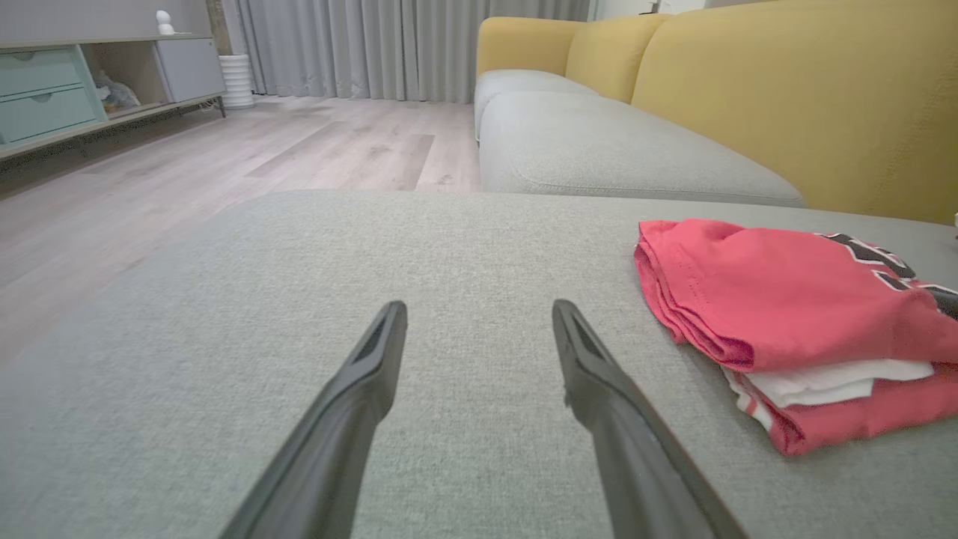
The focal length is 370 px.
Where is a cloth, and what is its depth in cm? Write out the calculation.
Pixel: (826, 384)
Edge pixels: (838, 363), (842, 400)
Span in the image = sqrt((842 - 838)**2 + (400 - 363)**2) = 37 px
Physical span ~ 1.8 cm
Depth = focal length * physical span / span in the image = 370 * 1.8 / 37 = 18.0 cm
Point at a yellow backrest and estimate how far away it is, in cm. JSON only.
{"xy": [810, 81], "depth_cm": 67.0}
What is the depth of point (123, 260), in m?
0.947
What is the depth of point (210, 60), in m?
2.194
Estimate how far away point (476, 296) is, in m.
0.243
